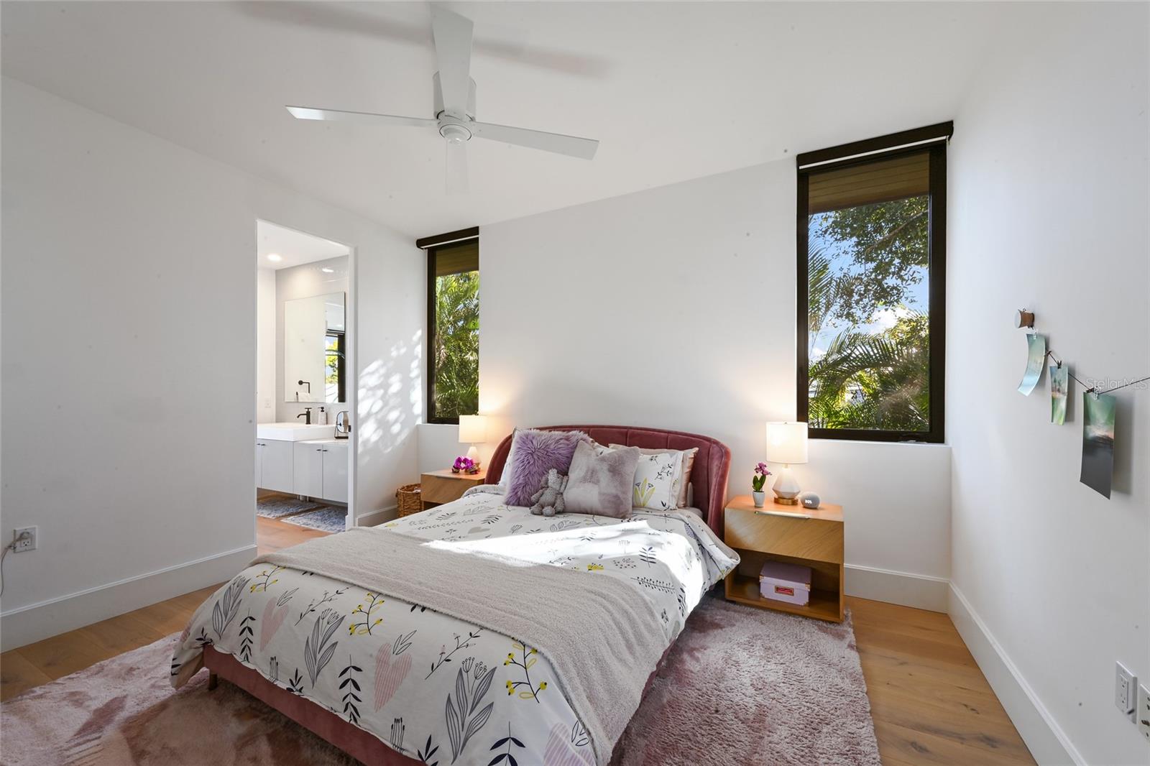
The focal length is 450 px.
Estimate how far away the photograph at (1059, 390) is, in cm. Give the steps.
Edges: (1059, 363), (1061, 425)
True span ≈ 18.2 cm
Span in the image = √((1061 − 1059)² + (425 − 363)²) = 62 px
Distance = focal length × true span / span in the image = 450 × 18.2 / 62 = 132.1 cm
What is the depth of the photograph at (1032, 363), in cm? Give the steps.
Edges: (1038, 332), (1028, 395)
True span ≈ 21.0 cm
Span in the image = √((1038 − 1028)² + (395 − 332)²) = 64 px
Distance = focal length × true span / span in the image = 450 × 21.0 / 64 = 147.7 cm
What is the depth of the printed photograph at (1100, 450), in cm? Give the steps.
Edges: (1100, 392), (1097, 492)
True span ≈ 25.9 cm
Span in the image = √((1100 − 1097)² + (492 − 392)²) = 100 px
Distance = focal length × true span / span in the image = 450 × 25.9 / 100 = 116.5 cm
